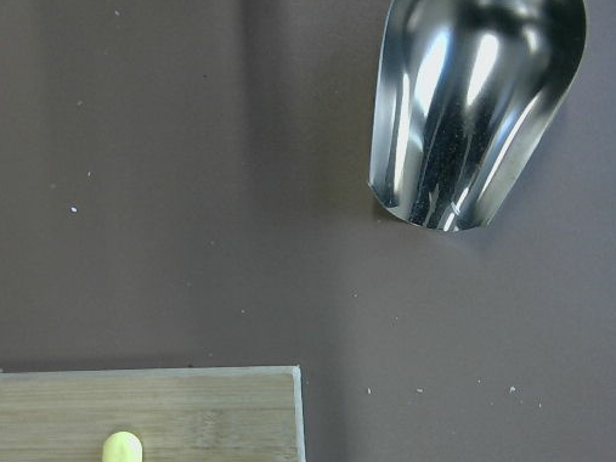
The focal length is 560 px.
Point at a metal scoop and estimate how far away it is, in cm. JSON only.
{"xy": [486, 33], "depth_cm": 28.4}
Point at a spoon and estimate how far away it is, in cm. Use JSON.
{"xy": [122, 455], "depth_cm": 31.6}
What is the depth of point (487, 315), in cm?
32.0
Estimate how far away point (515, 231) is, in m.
0.316
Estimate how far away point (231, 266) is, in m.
0.332
